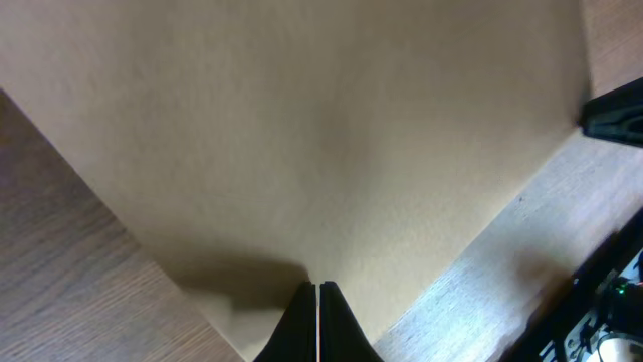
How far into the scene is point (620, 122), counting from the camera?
5.7 inches
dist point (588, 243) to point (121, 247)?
19.3 inches
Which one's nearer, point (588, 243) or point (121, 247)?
point (121, 247)
